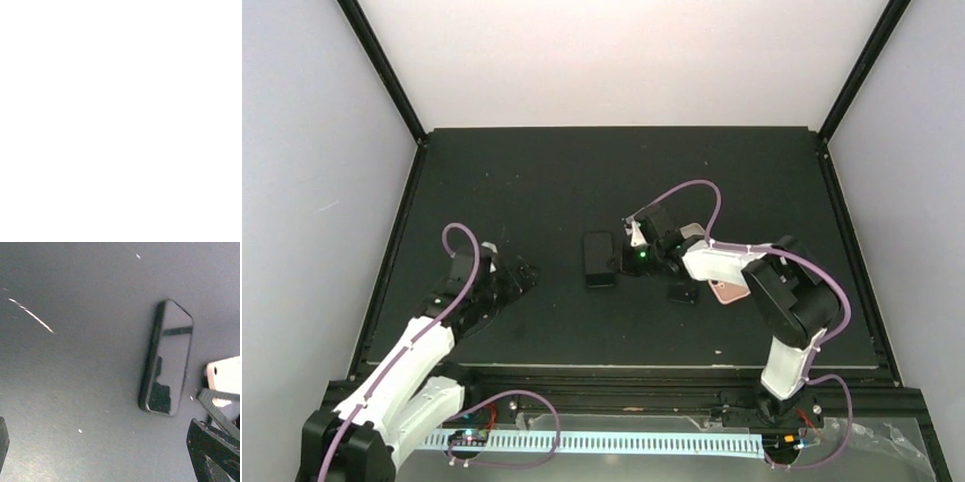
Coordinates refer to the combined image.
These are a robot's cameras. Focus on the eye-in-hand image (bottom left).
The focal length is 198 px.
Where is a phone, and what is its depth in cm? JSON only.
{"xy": [167, 362], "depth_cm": 25.3}
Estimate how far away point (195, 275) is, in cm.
30.9
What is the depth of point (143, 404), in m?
0.232
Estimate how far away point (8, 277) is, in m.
0.148
